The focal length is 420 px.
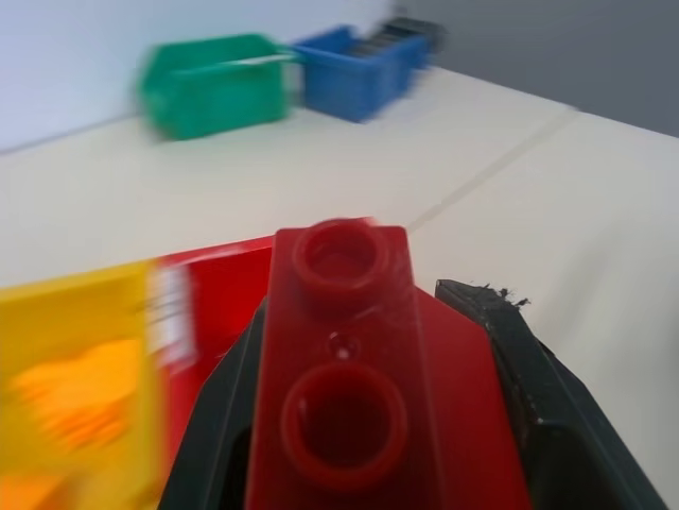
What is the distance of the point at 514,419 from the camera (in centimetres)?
6.1

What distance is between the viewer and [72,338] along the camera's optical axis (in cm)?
25.0

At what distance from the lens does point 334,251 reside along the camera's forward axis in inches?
2.72

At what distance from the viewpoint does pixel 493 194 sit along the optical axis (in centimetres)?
44.6

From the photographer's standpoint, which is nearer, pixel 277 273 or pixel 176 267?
pixel 277 273

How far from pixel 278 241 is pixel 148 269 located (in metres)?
0.194

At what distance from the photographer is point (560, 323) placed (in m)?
0.307

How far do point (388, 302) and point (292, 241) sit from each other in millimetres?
20

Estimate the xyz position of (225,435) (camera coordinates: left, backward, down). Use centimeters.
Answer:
(1.7, -6.1, 2.6)

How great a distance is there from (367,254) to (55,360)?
26.4 centimetres

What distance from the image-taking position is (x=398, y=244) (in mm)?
70

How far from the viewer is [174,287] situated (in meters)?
0.231

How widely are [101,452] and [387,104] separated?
0.558 m

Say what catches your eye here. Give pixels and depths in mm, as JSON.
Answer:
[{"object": "block", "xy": [357, 372], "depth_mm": 56}]

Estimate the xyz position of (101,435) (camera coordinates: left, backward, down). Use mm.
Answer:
(129, -226, 98)

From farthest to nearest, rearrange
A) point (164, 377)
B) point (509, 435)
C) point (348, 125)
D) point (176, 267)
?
1. point (348, 125)
2. point (176, 267)
3. point (164, 377)
4. point (509, 435)

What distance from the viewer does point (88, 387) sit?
0.799 feet

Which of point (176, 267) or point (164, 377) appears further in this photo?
point (176, 267)
